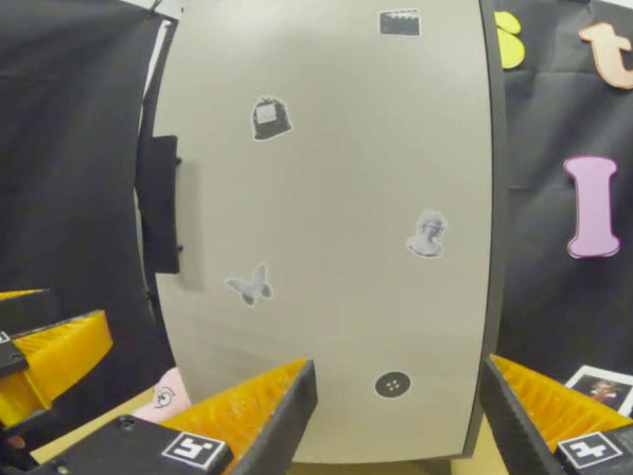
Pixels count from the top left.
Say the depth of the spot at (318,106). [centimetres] About 29.0 cm.
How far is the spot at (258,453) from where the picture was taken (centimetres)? About 8.6 cm.
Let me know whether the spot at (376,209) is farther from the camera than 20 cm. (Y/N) Y.
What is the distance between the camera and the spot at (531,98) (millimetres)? About 738 mm.
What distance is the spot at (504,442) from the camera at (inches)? About 3.7 in.
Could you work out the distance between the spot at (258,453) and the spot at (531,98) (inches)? About 40.5 in.
